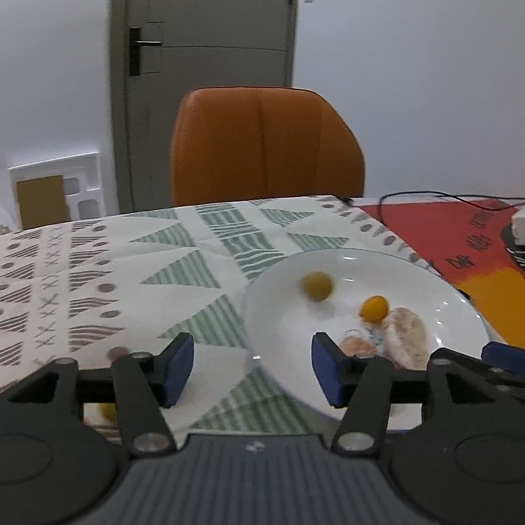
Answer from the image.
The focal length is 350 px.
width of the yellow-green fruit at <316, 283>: 27 mm
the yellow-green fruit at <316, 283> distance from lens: 312 mm
